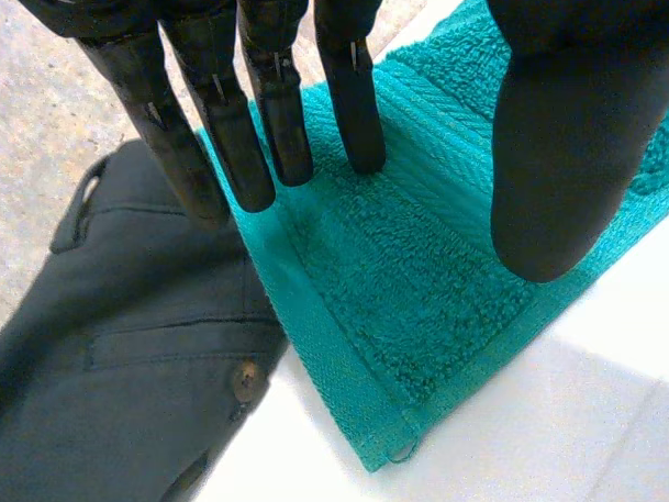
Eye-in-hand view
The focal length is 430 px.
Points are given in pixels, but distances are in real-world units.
Between the spot at (22, 40) and the spot at (49, 205), how far is it? Tell me briefly.
Answer: My estimate is 180 mm.
distance the spot at (190, 409) and the spot at (31, 125)
Tell me briefly.
Answer: Roughly 473 mm in a straight line.
What's the depth to the spot at (190, 409)? Tell me briefly.
Answer: Roughly 163 mm.
Please report the distance between the lens and the spot at (22, 40). Tell me briefly.
Answer: Approximately 471 mm.
Tell me how far into the scene the spot at (114, 289) sits, measured from the camera. Tell me briefly.
Answer: It's roughly 180 mm from the lens.
Which would the camera see as farther away: the spot at (190, 495) or the spot at (49, 205)? Tell me briefly.
Answer: It would be the spot at (49, 205).
Which is more close to camera, the spot at (219, 459) or the spot at (31, 125)? Tell me briefly.
Answer: Looks like the spot at (219, 459).
What is the distance between the spot at (114, 289) and the spot at (219, 459), measured point to point? Tell me briefly.
Answer: It's about 81 mm.
